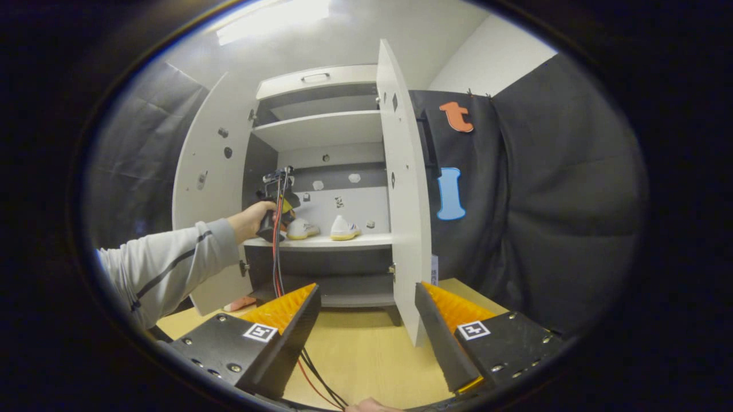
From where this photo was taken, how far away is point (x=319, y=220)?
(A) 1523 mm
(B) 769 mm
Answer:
B
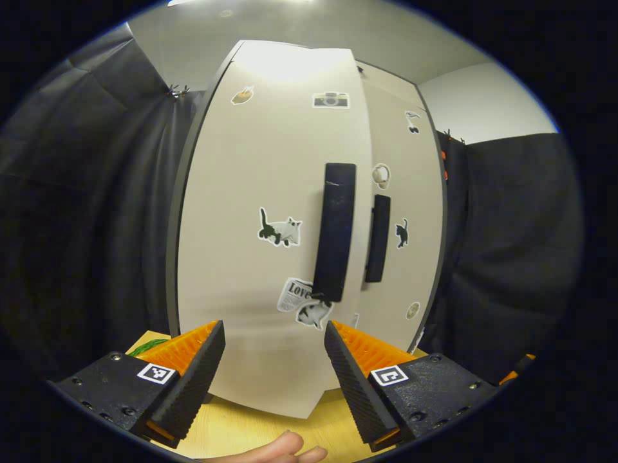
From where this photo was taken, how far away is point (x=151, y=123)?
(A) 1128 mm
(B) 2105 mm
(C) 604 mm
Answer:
C
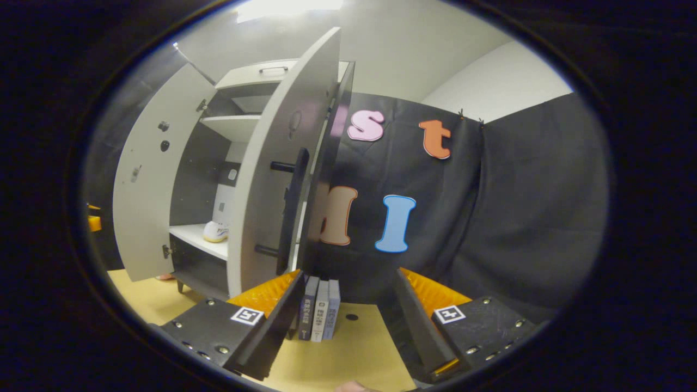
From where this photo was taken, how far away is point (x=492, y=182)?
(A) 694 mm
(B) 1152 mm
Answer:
A
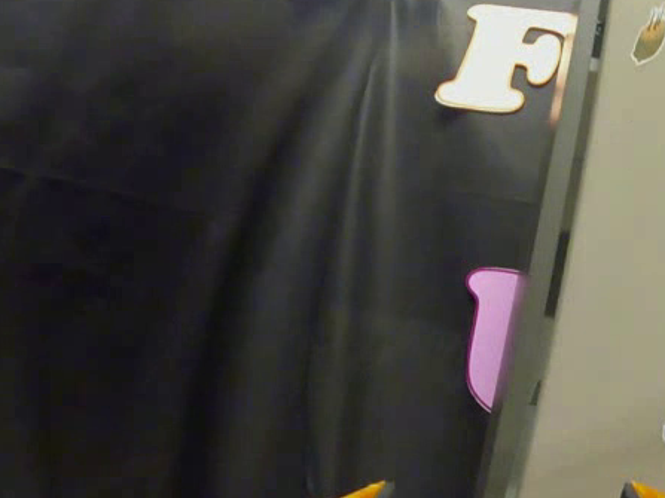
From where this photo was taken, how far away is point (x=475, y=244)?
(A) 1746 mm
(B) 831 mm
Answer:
B
